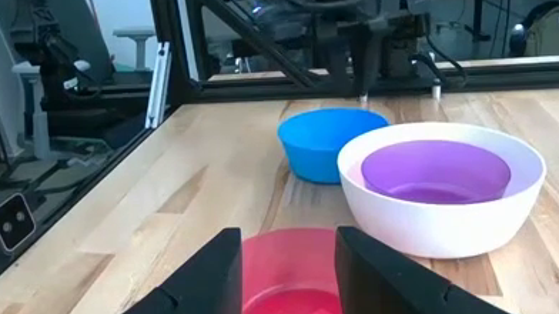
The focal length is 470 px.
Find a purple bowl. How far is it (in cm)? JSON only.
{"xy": [421, 171], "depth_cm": 44.5}
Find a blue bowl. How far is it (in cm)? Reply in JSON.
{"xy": [317, 133], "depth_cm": 54.3}
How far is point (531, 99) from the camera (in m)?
0.651
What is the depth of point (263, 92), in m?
0.784
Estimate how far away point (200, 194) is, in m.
0.503
